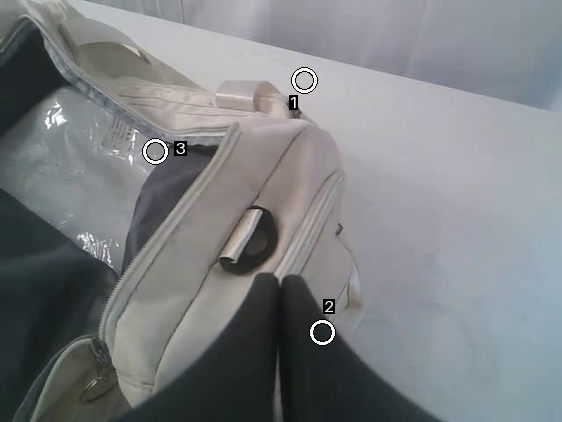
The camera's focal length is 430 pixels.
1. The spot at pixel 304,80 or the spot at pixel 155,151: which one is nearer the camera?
The spot at pixel 155,151.
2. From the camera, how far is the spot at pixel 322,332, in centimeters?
Roughly 8.7 cm.
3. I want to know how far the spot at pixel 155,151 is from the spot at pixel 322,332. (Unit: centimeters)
Roughly 40.0 cm.
